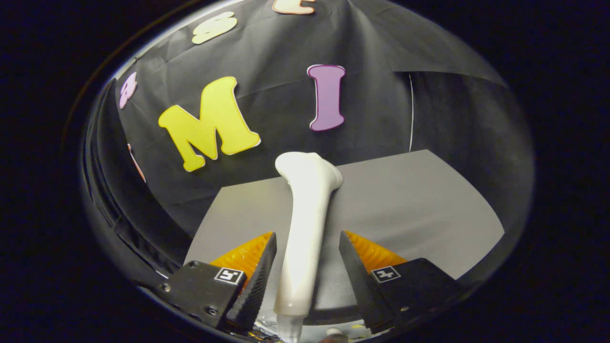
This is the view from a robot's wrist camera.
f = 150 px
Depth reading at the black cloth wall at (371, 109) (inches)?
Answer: 19.6 in
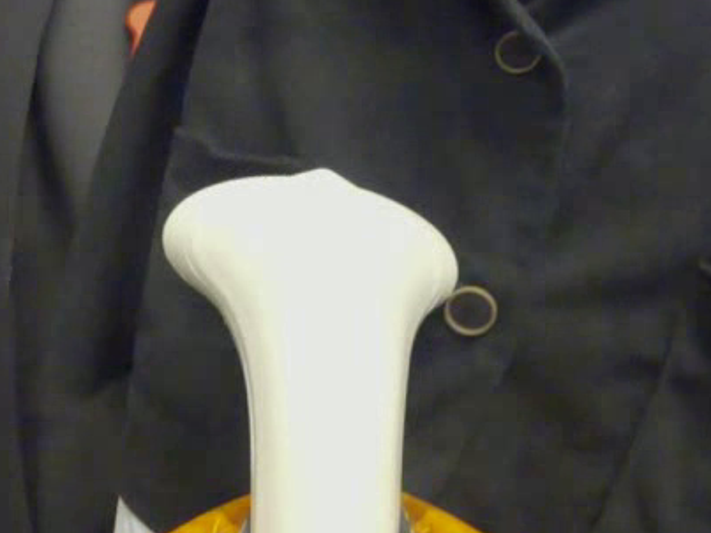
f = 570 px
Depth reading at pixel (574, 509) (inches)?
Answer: 8.5 in
